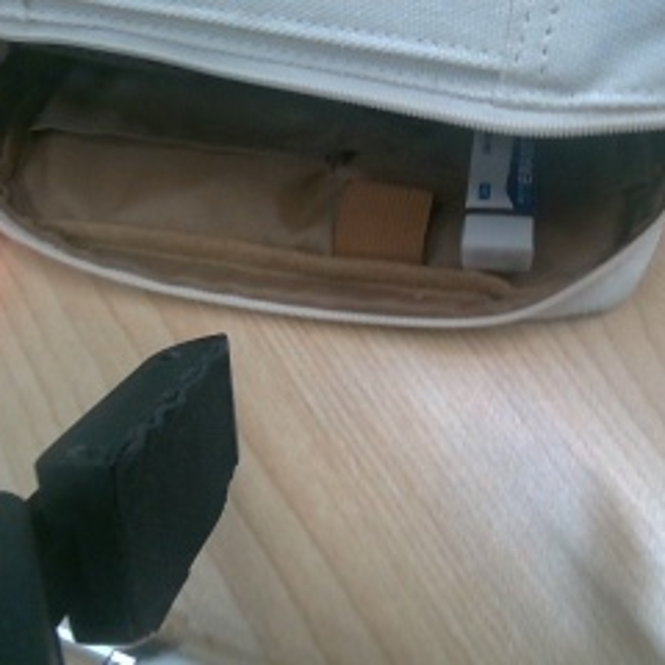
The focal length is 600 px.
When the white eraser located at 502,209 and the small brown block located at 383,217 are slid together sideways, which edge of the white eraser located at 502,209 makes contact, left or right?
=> left
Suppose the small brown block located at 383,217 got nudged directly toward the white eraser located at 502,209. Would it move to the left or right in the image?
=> right
